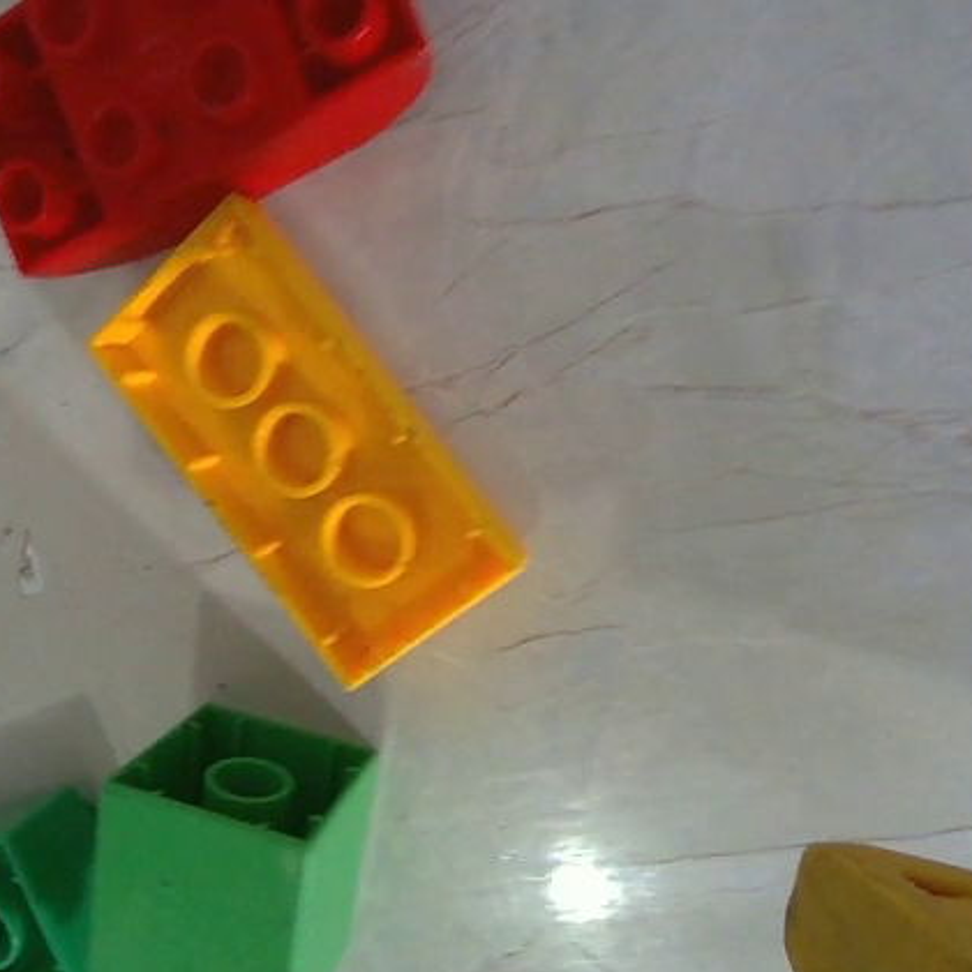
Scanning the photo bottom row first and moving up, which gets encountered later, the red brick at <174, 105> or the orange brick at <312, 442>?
the red brick
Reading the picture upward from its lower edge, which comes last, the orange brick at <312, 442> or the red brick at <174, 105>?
the red brick
